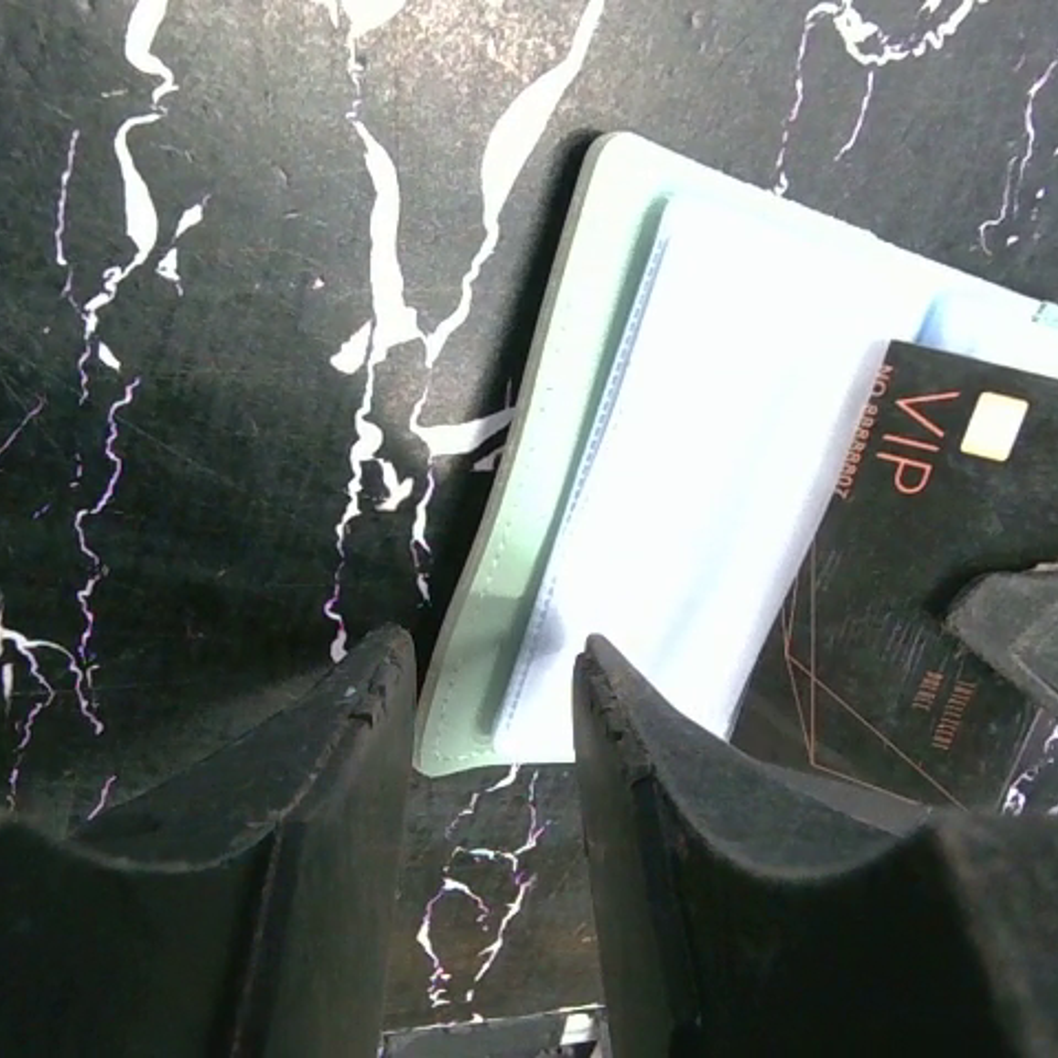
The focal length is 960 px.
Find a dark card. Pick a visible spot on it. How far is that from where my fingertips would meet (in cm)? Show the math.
Where the fingertips would meet: at (487, 652), depth ≈ 14.9 cm
Dark card: at (997, 457), depth ≈ 16.8 cm
Forward = object depth − fingertip depth = 16.8 − 14.9 = 1.9 cm
Right of the fingertips ≈ 9.0 cm
Down from the fingertips ≈ -3.2 cm
Distance = √(forward² + right² + down²) = √(1.9² + 9.0² + (-3.2)²) = 9.7 cm
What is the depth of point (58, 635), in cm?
13.3
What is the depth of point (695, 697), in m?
0.183
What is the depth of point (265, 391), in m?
0.130
